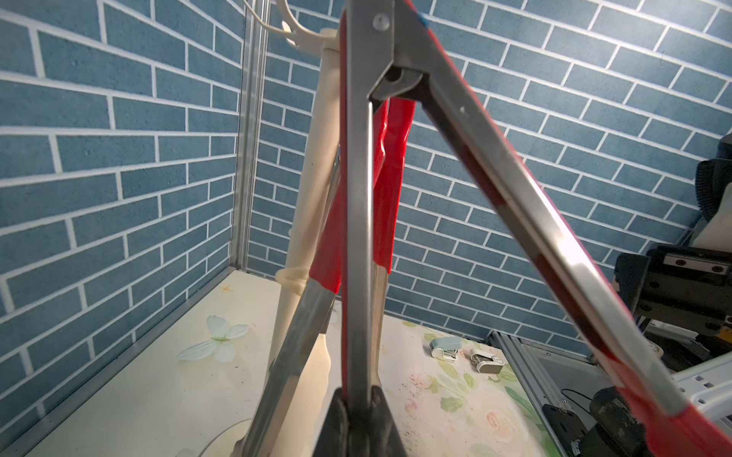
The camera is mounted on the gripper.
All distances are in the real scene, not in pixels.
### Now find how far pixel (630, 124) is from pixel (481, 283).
approx. 43.2 cm

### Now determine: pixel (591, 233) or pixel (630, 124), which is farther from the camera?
pixel (591, 233)

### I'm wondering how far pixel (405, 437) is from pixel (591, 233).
approx. 61.6 cm

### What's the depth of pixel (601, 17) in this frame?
approx. 47.2 cm

